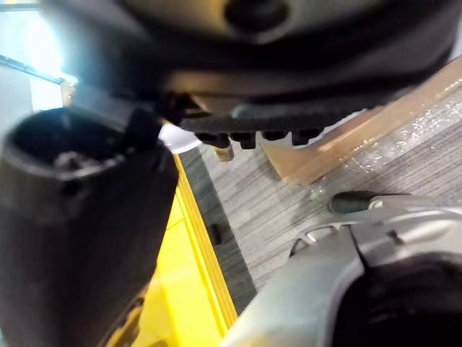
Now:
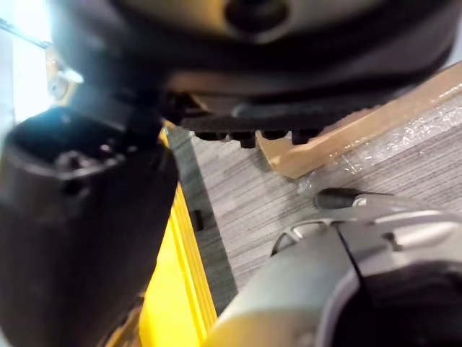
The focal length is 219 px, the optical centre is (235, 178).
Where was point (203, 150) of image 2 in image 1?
[214, 166]
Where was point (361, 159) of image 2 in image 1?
[371, 160]
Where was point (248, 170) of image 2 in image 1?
[260, 181]
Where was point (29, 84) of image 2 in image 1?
hidden
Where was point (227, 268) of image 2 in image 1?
[248, 280]
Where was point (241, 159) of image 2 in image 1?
[252, 170]
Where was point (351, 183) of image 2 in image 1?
[364, 185]
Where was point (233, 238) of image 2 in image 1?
[251, 249]
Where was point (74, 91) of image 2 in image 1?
on the gripper
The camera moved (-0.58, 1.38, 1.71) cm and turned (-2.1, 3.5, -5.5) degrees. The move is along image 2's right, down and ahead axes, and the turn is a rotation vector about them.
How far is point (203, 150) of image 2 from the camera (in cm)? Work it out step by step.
Match in image 1: (214, 166)
Lens distortion: small
Without the rotation = (214, 166) rotated by (2.1, -3.5, 5.5) degrees = (202, 155)
Parallax in y = 155 − 150 = 5 px, too small to triangulate
Estimated depth ≈ 79.7 cm
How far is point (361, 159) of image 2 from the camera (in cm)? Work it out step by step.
Match in image 1: (371, 160)
Lens distortion: small
Without the rotation = (371, 160) rotated by (2.1, -3.5, 5.5) degrees = (355, 165)
Parallax in x = 355 − 361 = -6 px, too small to triangulate
Estimated depth ≈ 57.5 cm
